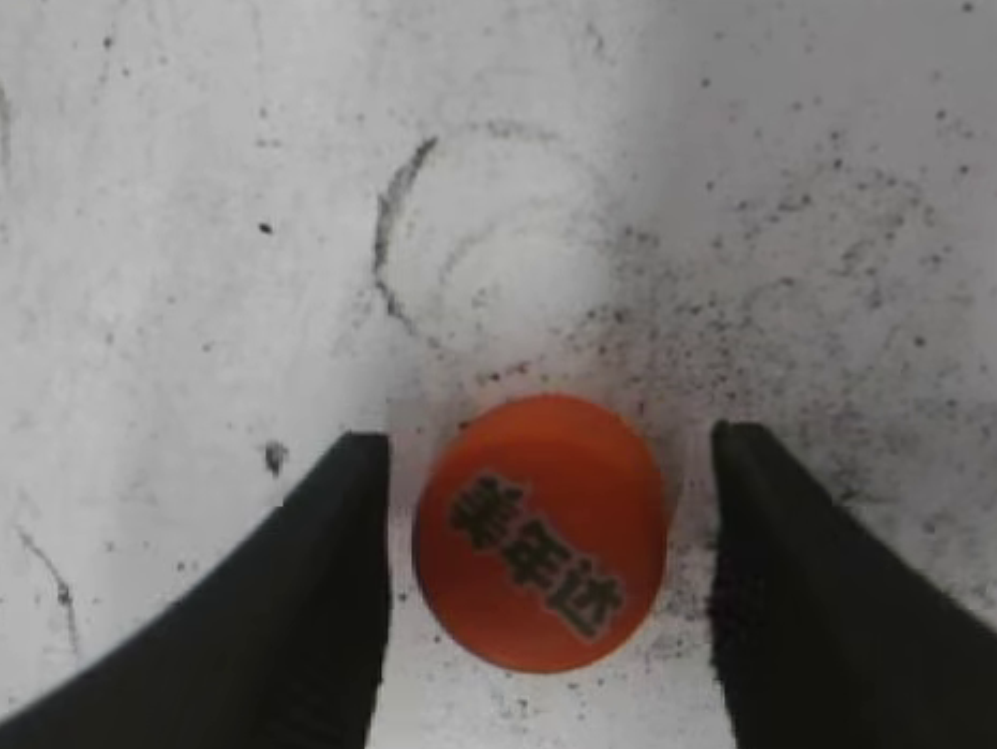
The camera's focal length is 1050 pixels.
Distance from the claw tips to the orange cap near (539,535) is estimated at 0.6 centimeters.
